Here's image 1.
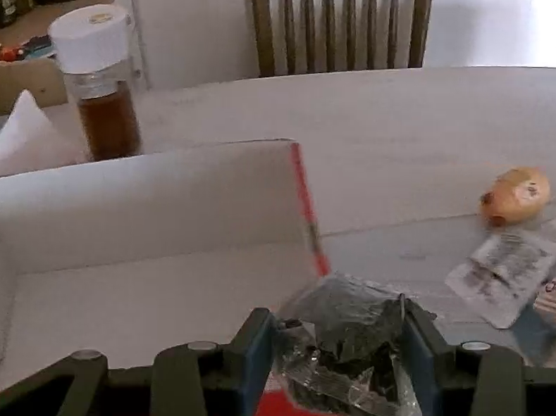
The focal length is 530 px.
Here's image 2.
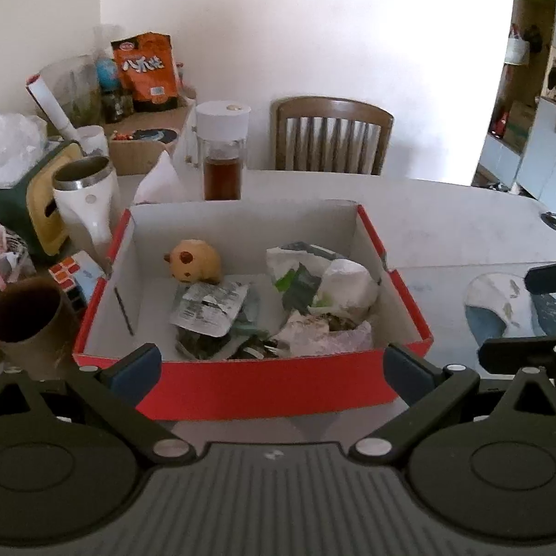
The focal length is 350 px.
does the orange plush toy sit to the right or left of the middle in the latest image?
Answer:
left
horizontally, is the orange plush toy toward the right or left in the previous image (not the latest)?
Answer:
right
